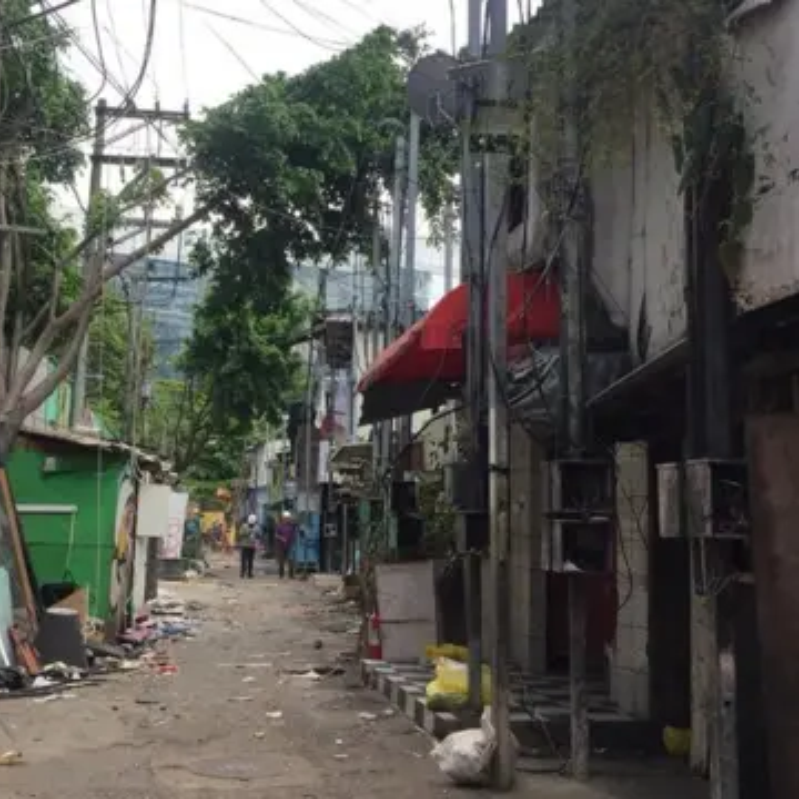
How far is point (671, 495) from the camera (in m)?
5.402
